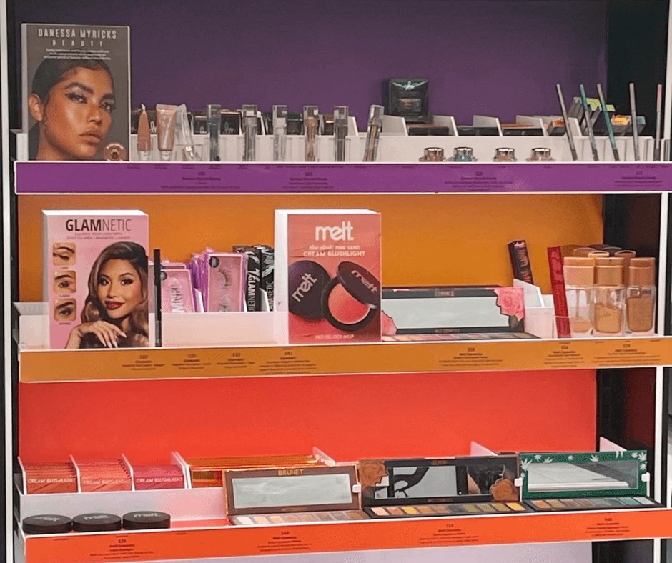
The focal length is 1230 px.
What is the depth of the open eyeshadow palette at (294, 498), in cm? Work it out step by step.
Opposite edges: (224, 498), (361, 491)
Physical size across the line of sight ≈ 36.0 cm
Size in pixels = √((361 - 224)² + (498 - 491)²) = 137 px
Distance = focal length × physical size / size in pixels = 1230 × 36.0 / 137 = 323.2 cm
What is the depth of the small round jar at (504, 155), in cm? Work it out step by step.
Opposite edges: (492, 159), (516, 158)
Physical size across the line of sight ≈ 6.3 cm
Size in pixels = √((516 - 492)² + (159 - 158)²) = 24 px
Distance = focal length × physical size / size in pixels = 1230 × 6.3 / 24 = 322.9 cm
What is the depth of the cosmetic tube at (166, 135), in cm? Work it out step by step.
Opposite edges: (166, 104), (166, 161)
Physical size across the line of sight ≈ 14.1 cm
Size in pixels = 161 - 104 = 57 px
Distance = focal length × physical size / size in pixels = 1230 × 14.1 / 57 = 304.3 cm
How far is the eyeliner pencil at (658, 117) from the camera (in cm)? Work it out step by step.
Opposite edges: (660, 84), (656, 161)
Physical size across the line of sight ≈ 21.1 cm
Size in pixels = √((660 - 656)² + (161 - 84)²) = 77 px
Distance = focal length × physical size / size in pixels = 1230 × 21.1 / 77 = 337.1 cm
